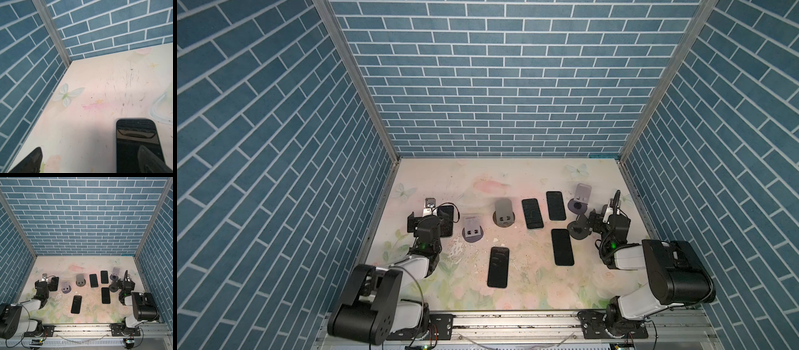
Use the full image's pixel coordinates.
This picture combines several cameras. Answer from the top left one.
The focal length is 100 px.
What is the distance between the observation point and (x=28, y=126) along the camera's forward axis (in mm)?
342

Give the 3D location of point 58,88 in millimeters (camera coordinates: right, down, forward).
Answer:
(-111, 8, 388)

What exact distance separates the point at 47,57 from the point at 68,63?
13.3 centimetres

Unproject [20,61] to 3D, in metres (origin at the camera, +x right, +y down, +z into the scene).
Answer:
(-0.215, -0.074, 0.333)

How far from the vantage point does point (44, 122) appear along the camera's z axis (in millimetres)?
285

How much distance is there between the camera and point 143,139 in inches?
6.52

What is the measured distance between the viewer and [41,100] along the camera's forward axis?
1.310 feet

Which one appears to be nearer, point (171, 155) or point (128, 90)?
point (171, 155)

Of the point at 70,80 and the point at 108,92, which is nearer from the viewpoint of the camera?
the point at 108,92

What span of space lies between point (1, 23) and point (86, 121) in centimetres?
34.6

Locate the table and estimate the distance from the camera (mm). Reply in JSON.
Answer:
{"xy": [104, 89], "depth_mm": 298}

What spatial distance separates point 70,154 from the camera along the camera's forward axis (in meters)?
0.196

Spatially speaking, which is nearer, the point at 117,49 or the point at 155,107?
the point at 155,107

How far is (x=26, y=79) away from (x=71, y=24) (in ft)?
0.955

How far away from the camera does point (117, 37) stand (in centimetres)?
42.9

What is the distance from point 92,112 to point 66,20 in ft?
1.286

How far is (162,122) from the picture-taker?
182mm

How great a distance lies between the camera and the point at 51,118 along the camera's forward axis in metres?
0.288
